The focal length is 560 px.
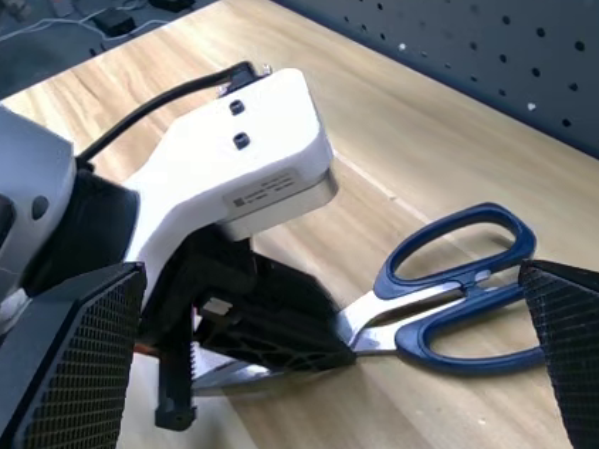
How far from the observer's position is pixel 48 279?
0.573ft

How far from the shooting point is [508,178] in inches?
12.45

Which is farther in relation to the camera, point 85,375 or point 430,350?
point 430,350

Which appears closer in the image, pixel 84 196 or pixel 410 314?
pixel 84 196

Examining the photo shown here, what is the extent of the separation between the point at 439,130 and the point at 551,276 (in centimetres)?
27.6

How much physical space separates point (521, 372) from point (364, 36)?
31.2 centimetres

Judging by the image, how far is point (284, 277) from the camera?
0.751ft

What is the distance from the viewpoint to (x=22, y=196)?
160 millimetres

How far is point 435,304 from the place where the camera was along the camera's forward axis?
0.259 meters

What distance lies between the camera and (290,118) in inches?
6.58

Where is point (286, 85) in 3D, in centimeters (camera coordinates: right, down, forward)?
(-0.4, -4.5, 18.1)

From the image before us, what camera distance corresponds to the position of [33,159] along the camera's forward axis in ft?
0.553

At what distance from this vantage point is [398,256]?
0.275m

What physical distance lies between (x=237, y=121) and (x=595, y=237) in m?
0.195

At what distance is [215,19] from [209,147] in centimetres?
42.6

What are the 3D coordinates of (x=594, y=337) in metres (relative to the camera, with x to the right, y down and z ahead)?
(0.043, 0.016, 0.083)

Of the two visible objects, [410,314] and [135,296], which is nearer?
[135,296]

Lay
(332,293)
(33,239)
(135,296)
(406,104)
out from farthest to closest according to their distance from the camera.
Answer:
1. (406,104)
2. (332,293)
3. (33,239)
4. (135,296)

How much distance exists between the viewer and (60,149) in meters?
0.178

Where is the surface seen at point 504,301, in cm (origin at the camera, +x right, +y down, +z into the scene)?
(9.0, 3.4, 24.8)

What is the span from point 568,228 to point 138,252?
0.708 ft

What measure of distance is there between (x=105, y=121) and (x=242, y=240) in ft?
1.081

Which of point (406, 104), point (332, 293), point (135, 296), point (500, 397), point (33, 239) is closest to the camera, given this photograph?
point (135, 296)
